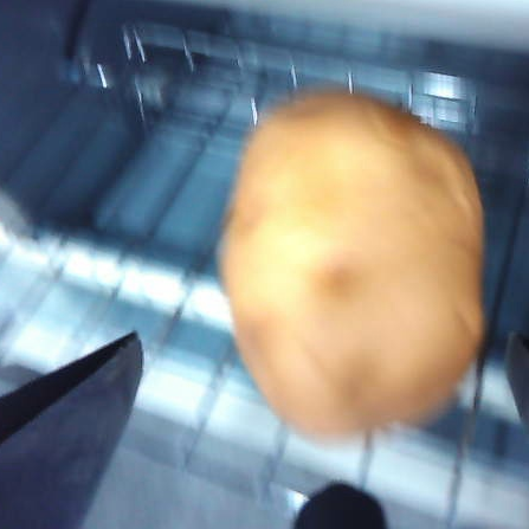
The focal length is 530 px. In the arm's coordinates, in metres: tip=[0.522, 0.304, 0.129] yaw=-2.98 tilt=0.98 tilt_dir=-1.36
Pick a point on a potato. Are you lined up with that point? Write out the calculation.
Potato: at (352, 253)
Spot straight below the gripper: (333, 346)
Gap right in the image ≈ 0.006 m
Gap up in the image ≈ 0.006 m
Image right, in the arm's axes = (cos(yaw), sin(yaw)) = (cos(-2.98), sin(-2.98)) = (-0.987, -0.161)
Image up, in the arm's axes = (-sin(yaw), cos(yaw)) = (0.161, -0.987)
Move = gap right × image right + gap up × image up = 0.006 × (-0.987, -0.161) + 0.006 × (0.161, -0.987) = (-0.005, -0.007) m
New position = tip + move = (0.522, 0.304) + (-0.005, -0.007) = (0.517, 0.297) m
Distance to move = √((-0.005)² + (-0.007)²) = 0.009 m
Lined up (within 0.02 m)? 0.009 < 0.02, so yes
